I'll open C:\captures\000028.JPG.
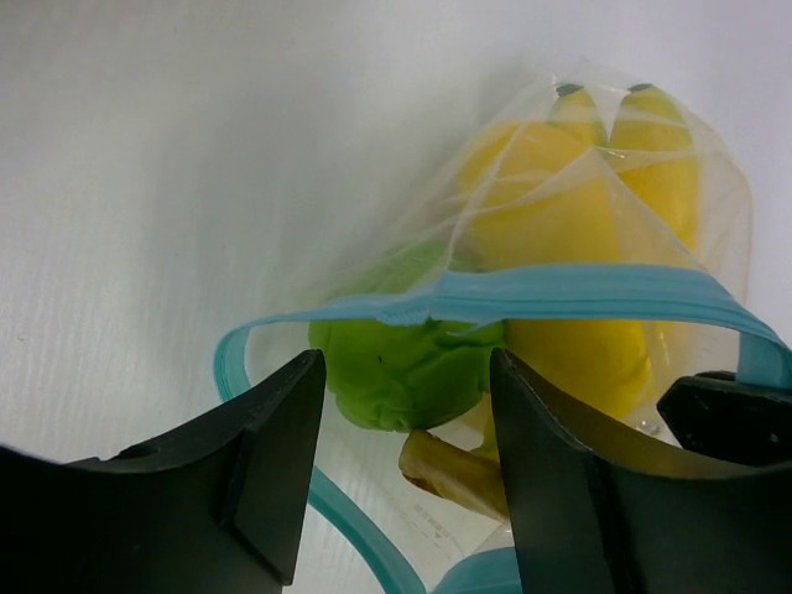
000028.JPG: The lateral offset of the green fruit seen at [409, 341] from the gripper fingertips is 1mm right.
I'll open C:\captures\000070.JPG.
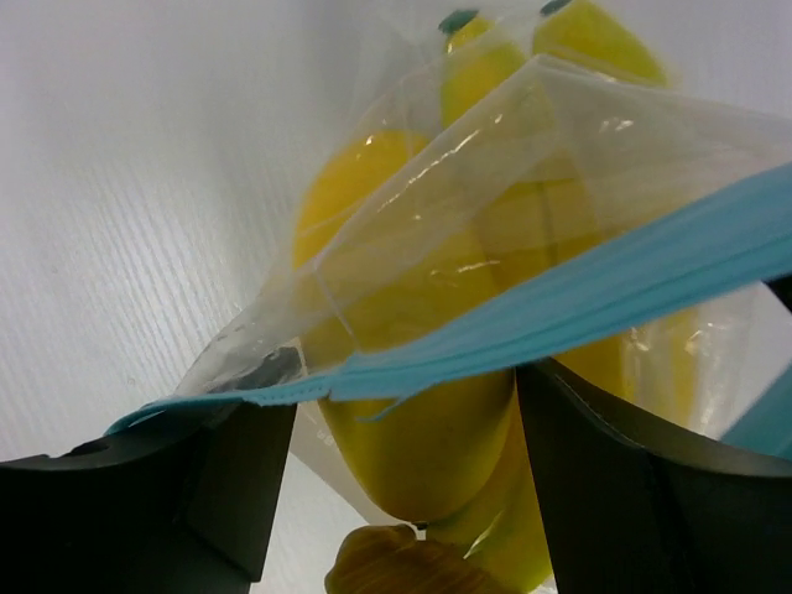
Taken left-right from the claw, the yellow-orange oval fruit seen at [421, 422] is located 4mm right.
